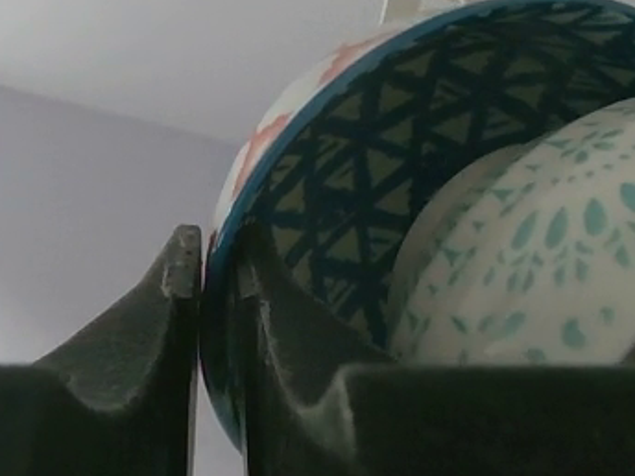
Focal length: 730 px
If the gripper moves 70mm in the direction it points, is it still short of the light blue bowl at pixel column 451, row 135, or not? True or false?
False
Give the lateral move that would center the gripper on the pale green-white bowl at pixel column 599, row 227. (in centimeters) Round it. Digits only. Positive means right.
6
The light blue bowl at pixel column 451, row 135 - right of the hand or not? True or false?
True
